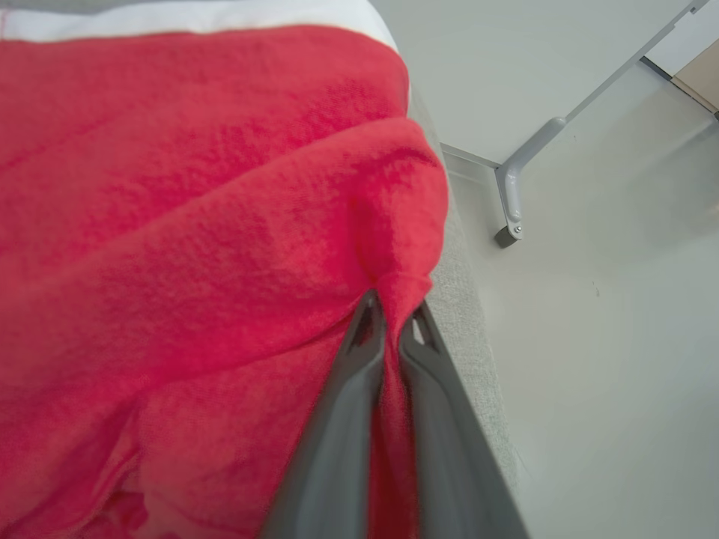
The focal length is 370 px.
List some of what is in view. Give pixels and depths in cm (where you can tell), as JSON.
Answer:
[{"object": "white band", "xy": [161, 16]}, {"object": "pale floor", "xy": [648, 337], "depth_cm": 101.2}]

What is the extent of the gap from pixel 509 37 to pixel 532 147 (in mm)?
266

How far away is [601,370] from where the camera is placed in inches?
33.95

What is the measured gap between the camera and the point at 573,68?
2.087ft

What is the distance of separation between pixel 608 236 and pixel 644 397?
20.63 inches

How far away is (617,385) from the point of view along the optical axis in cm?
86.3

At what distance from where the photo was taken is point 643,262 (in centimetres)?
119.8

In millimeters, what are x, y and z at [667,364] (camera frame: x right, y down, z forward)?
(885, 273, 1001)

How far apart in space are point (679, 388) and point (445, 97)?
3.391 feet

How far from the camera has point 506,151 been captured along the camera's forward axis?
80.9 cm

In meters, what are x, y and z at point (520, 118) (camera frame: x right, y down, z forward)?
(0.327, -0.306, 0.731)

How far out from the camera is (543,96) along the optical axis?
2.246 ft

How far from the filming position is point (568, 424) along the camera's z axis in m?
0.737

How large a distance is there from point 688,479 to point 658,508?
0.172 metres

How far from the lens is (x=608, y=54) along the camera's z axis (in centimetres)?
60.9
